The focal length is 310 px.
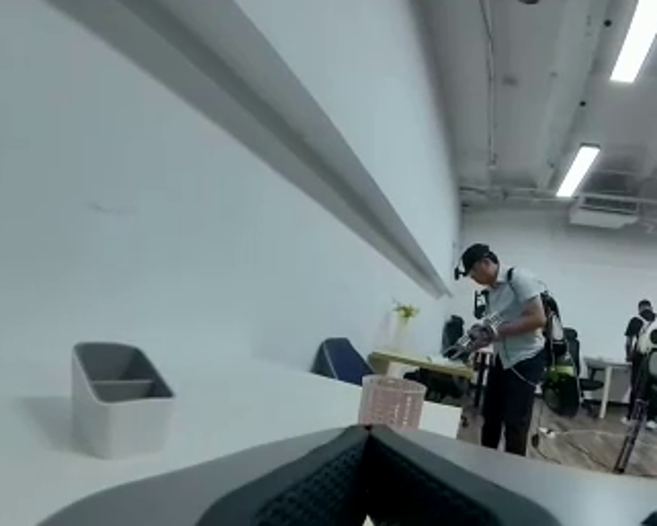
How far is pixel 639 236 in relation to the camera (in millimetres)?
3733

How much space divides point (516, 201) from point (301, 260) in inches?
199.01

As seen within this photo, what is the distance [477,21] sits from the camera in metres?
1.968

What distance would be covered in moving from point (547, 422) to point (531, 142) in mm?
3545

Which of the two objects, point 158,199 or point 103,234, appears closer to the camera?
point 103,234

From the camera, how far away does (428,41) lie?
216.2cm

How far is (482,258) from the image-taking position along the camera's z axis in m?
1.772

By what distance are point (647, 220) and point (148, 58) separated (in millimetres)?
6136

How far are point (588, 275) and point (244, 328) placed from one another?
545.5 centimetres

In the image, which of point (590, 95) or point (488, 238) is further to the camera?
point (488, 238)

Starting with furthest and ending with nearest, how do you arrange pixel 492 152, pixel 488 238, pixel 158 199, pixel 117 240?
pixel 488 238
pixel 492 152
pixel 158 199
pixel 117 240

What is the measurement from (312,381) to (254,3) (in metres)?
0.899

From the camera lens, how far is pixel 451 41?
2241 millimetres

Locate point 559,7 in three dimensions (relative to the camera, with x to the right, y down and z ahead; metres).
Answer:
(1.792, -2.100, 1.648)

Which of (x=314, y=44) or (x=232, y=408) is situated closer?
(x=232, y=408)

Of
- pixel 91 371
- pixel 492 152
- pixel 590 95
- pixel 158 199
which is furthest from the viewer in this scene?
pixel 492 152

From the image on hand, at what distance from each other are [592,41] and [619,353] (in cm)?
448.6

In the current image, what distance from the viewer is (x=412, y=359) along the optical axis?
1.814 meters

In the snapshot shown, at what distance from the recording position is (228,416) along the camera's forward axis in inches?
17.97

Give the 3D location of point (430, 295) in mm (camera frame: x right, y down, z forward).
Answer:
(1275, 412, 3701)

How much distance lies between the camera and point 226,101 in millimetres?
761

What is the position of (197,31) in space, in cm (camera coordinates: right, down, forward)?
(-32.1, -54.3, 61.4)

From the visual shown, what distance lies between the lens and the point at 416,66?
1837mm
